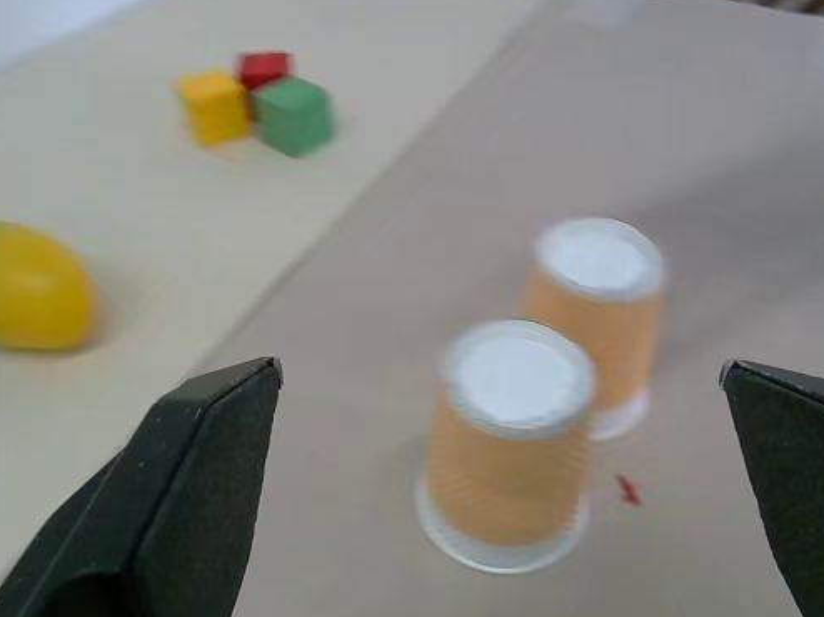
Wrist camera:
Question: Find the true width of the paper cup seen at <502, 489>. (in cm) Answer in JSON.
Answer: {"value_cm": 5.8}

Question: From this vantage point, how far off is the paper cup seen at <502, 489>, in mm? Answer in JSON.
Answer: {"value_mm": 243}

